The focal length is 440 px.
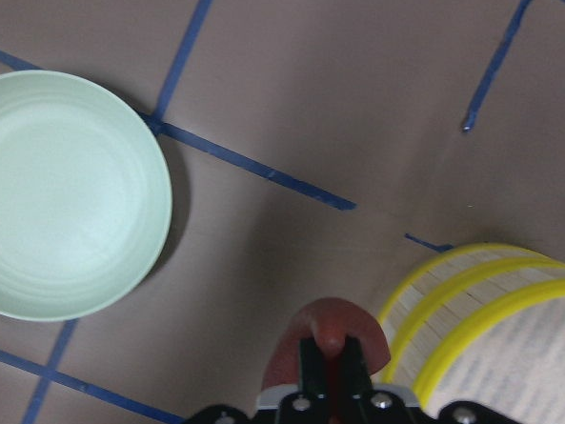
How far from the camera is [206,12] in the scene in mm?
360

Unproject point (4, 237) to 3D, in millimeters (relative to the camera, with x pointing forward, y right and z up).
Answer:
(364, -226, -21)

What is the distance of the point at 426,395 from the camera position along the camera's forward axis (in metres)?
0.275

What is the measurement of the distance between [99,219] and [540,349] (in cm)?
35.0

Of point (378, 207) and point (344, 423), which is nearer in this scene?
point (344, 423)

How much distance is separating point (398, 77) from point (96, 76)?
9.86 inches

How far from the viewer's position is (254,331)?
393mm

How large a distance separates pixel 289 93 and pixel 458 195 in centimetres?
17.6

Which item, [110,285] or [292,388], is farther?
[110,285]

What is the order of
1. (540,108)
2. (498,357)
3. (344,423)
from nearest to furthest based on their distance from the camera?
(344,423), (498,357), (540,108)

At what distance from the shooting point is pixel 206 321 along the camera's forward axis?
15.30 inches

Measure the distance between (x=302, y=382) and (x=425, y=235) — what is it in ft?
0.965

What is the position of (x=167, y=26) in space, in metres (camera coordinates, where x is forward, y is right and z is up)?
(0.359, -0.093, 0.150)

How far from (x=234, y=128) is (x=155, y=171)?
7.4cm

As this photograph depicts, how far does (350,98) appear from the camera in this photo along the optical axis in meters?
0.376

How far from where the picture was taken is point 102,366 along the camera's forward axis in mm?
386

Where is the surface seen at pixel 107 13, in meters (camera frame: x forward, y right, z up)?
(0.355, -0.140, 0.158)

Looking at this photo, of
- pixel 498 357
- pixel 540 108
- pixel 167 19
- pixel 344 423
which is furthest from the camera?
pixel 540 108

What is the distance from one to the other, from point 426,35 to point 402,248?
18.5cm

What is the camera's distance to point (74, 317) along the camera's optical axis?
1.170 feet

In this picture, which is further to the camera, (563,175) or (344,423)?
(563,175)

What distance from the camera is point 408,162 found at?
1.267ft

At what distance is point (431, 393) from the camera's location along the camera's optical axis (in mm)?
277
